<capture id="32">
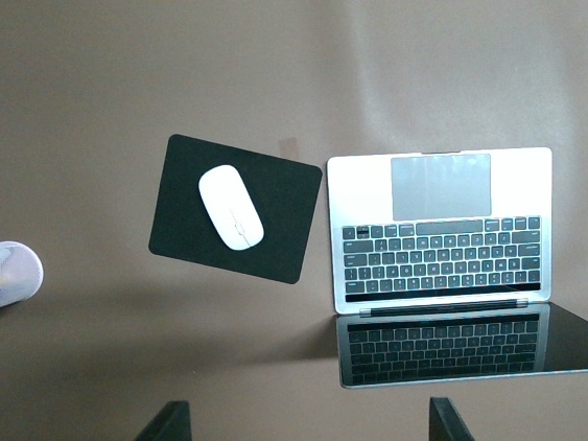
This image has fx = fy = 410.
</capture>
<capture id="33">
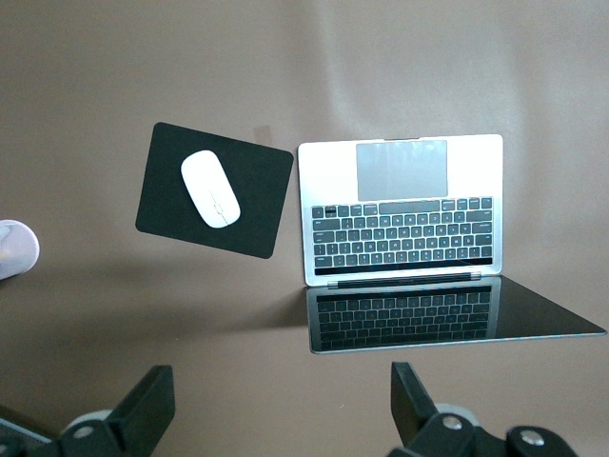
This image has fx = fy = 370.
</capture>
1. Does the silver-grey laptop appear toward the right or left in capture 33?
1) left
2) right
2
